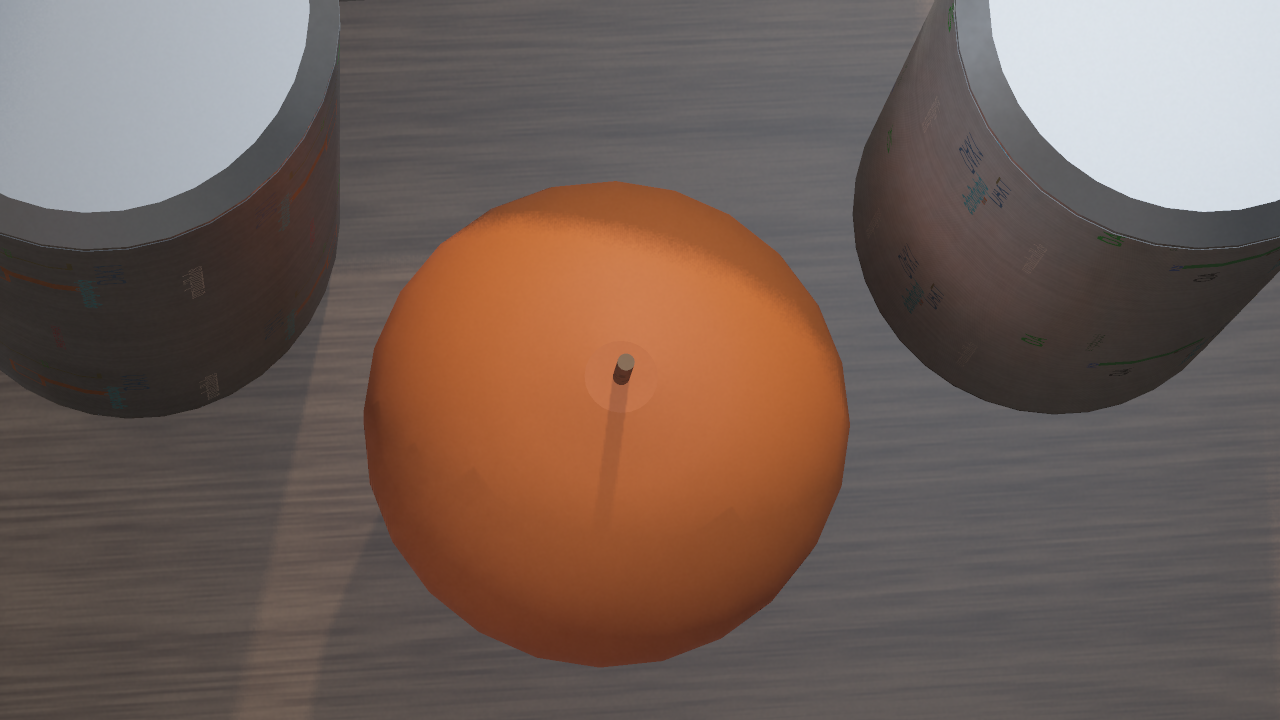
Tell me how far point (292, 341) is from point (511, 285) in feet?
0.21

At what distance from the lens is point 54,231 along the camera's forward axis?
1.767ft

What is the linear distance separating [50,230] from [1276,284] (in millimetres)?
229

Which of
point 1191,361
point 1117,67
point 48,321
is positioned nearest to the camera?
point 1117,67

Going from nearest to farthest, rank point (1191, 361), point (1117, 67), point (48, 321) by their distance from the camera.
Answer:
point (1117, 67)
point (48, 321)
point (1191, 361)

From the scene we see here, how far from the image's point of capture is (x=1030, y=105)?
550mm

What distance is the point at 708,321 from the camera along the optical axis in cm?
59.7

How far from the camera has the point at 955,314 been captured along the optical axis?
0.63m

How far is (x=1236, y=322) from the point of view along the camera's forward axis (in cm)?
67.2

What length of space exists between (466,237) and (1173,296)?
4.27 inches

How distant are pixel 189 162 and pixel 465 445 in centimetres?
7.6

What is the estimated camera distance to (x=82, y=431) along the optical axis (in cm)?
65.4

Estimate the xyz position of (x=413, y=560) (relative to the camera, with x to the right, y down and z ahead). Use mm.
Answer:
(-34, 30, 615)

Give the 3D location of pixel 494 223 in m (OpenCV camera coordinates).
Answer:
(-0.022, -0.021, 0.613)

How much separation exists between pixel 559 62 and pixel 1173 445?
12.0 cm

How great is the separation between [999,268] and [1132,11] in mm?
54

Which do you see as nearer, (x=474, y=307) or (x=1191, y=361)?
(x=474, y=307)

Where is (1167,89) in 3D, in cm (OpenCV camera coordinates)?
(7.2, -3.7, 55.2)

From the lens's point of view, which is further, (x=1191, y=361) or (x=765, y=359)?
(x=1191, y=361)

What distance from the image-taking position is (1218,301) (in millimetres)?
591

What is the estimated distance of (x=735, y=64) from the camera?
0.68 metres

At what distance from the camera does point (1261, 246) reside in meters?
0.56

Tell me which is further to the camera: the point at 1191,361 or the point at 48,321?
the point at 1191,361
